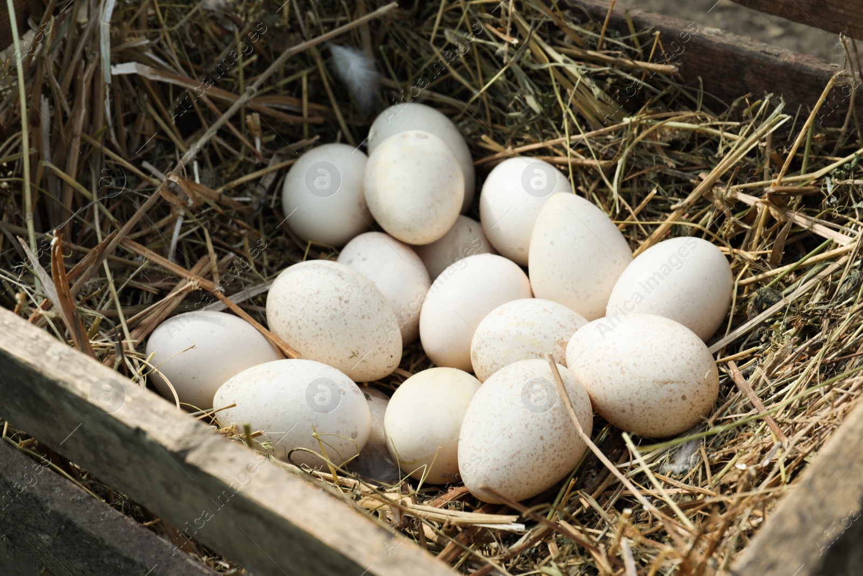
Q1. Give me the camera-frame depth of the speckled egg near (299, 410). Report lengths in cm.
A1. approx. 39.0 cm

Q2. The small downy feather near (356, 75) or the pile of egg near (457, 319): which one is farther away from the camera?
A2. the small downy feather

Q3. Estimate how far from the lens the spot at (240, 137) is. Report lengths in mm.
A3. approx. 493 mm

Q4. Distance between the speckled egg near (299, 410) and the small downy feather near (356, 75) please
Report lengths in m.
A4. approx. 0.199 m

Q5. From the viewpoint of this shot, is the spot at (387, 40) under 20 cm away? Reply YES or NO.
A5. NO

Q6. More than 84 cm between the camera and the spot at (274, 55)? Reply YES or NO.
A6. NO

